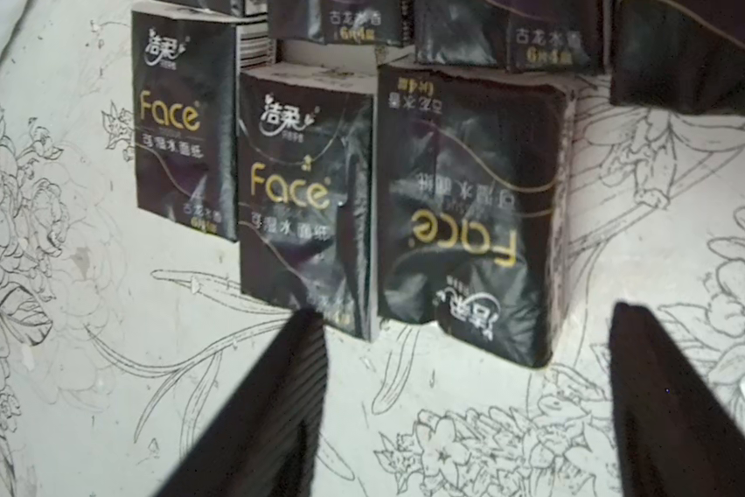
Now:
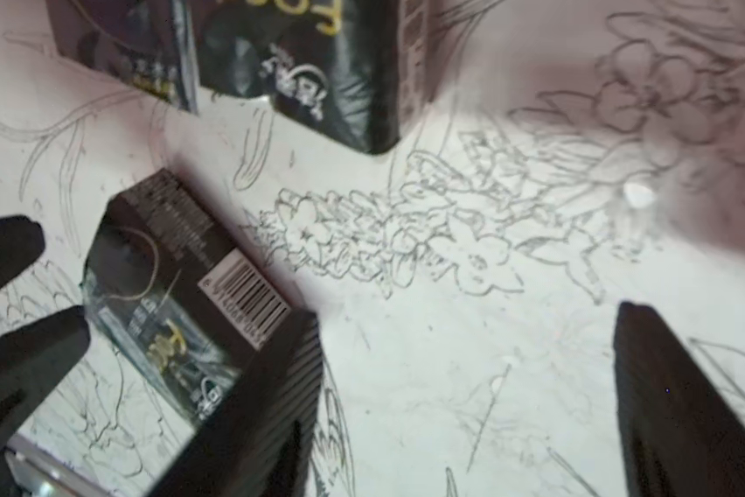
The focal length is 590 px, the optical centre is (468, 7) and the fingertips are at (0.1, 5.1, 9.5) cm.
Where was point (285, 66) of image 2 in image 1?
[460, 295]
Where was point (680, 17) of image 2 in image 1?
out of view
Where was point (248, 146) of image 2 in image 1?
[389, 369]
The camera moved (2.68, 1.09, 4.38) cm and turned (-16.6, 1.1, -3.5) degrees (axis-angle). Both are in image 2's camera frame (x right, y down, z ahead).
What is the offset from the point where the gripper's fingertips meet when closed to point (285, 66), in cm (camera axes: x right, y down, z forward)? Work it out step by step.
In image 1: (460, 295)
Lens distortion: small
With the camera's turn undone = (460, 295) rotated by (16.6, -1.1, 3.5) degrees = (439, 104)
Parallax in x = 439 − 285 = 154 px
Pixels from centre = 439 − 468 = -29 px
Depth = (focal length × move right − pixels from centre × move ahead) ÷ parallax = (590 × 2.68 − (-29) × 4.38) ÷ 154 = (1581.2 − (-127.02)) ÷ 154 = 1708.22 ÷ 154 = 11.1 cm
Right of the camera = (x − centre x) × depth ÷ focal length = (285 − 468) × 11.1 ÷ 590 = -3.4 cm
Down from the camera = (y − centre y) × depth ÷ focal length = (66 − 7) × 11.1 ÷ 590 = 1.1 cm
Offset = (right, down, depth) − fingertips = (-3.4, 1.1, 11.1) − (0.1, 5.1, 9.5) = (-3.5, -4.0, 1.6) cm
Is that point where the fingertips would close? no
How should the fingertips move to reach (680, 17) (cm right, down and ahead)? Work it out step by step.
In image 1: out of view, so can't triangulate
Depth by eye ≈ 9.8 cm
Right of the camera = (x − centre x) × depth ÷ focal length = (680 − 468) × 9.8 ÷ 590 = 3.5 cm
Down from the camera = (y − centre y) × depth ÷ focal length = (17 − 7) × 9.8 ÷ 590 = 0.2 cm
Offset = (right, down, depth) − fingertips = (3.5, 0.2, 9.8) − (0.1, 5.1, 9.5) = (3.4, -4.9, 0.3) cm
Is that point where the fingertips would close? no
